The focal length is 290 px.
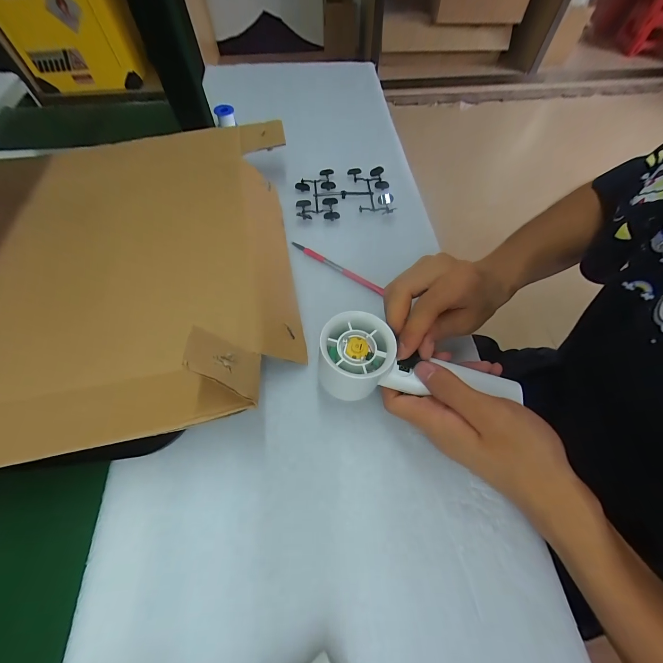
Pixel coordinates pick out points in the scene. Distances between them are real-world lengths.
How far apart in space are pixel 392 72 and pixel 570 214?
2331mm

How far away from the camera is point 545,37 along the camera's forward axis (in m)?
1.71

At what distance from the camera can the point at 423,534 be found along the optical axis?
0.22 metres

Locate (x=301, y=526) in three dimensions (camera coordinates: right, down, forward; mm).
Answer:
(-23, 145, 218)

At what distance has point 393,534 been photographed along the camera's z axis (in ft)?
0.71

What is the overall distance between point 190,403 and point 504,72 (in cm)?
267.8

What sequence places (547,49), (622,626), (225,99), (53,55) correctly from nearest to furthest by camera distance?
(622,626) → (225,99) → (53,55) → (547,49)

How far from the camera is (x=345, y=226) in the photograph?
0.36m

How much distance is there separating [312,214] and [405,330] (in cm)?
22.3

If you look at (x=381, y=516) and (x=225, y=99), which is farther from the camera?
(x=225, y=99)

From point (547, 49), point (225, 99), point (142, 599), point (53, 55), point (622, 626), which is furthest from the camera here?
point (547, 49)

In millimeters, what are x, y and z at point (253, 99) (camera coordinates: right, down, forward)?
(-196, -586, 742)

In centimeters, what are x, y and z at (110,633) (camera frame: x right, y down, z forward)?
(-14.1, 19.2, 18.7)

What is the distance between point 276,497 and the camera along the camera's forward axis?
22.7 cm

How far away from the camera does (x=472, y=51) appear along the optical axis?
1744mm

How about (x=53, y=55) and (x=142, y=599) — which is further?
(x=53, y=55)

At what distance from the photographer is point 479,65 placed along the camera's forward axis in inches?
72.52

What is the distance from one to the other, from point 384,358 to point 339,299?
0.366ft

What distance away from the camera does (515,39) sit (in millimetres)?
1738

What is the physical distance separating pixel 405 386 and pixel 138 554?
226 mm

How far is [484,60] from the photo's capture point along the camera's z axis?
1.85 meters

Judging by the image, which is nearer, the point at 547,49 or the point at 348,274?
the point at 348,274

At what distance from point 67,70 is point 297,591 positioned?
2.54 metres
